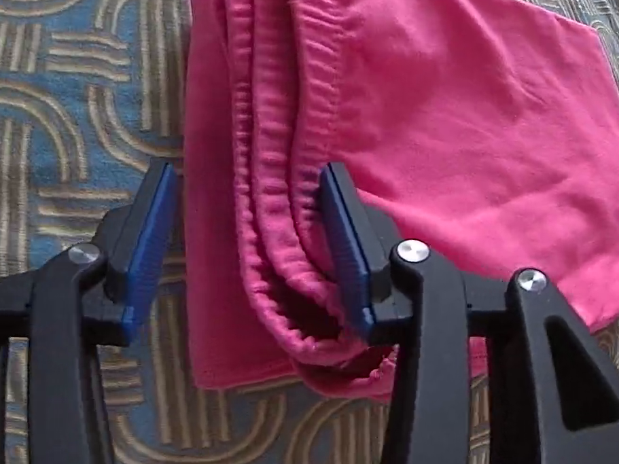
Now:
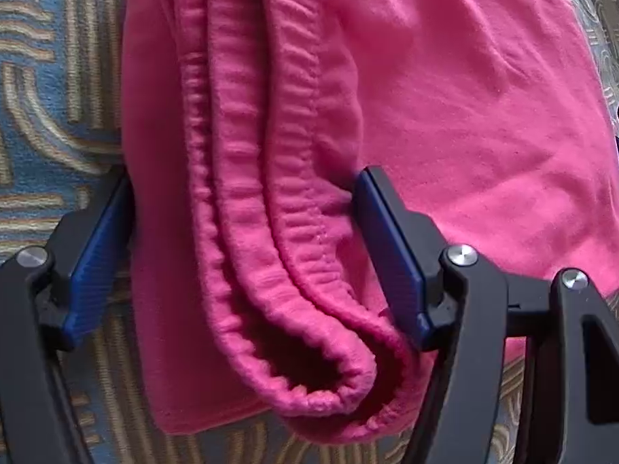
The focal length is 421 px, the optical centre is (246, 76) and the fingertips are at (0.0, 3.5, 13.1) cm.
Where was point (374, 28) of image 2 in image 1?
[396, 62]
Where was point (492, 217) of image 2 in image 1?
[505, 229]
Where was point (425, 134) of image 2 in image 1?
[445, 153]
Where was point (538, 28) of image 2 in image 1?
[560, 57]
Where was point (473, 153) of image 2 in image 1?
[489, 172]
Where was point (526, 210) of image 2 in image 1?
[538, 225]
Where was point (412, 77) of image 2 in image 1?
[435, 102]
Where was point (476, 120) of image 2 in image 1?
[493, 142]
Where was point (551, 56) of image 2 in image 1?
[572, 83]
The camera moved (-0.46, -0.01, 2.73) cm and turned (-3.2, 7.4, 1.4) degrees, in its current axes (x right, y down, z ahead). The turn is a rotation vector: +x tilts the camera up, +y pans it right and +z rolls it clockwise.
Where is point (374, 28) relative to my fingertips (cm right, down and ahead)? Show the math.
Same point in image 1: (396, 62)
Lens distortion: small
Corrected for the turn = (396, 62) rotated by (3.2, -7.4, -1.4) degrees = (337, 36)
Parallax in x = 337 - 374 = -37 px
Pixels from centre = 337 - 246 = 91 px
Depth = (focal length * move right - pixels from centre * move ahead) / parallax = (421 * (-0.46) - 91 * 2.73) / (-37) = (-193.66 - 248.43) / (-37) = -442.09 / (-37) = 11.9 cm
Right of the camera: about 3.8 cm
Down from the camera: about -1.4 cm
From the fingertips = (right, down, depth) - fingertips = (3.8, -1.4, 11.9) - (0.0, 3.5, 13.1) = (3.8, -4.9, -1.2) cm
Is that point where the fingertips would close? no
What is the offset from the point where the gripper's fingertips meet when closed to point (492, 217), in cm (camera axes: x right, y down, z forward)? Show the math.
Same point in image 1: (505, 229)
Lens distortion: too large to triangulate
Depth by eye: about 13.1 cm
Right of the camera: about 9.2 cm
Down from the camera: about 5.2 cm
From the fingertips = (right, down, depth) - fingertips = (9.2, 5.2, 13.1) - (0.0, 3.5, 13.1) = (9.2, 1.7, 0.0) cm
Is that point where the fingertips would close? no
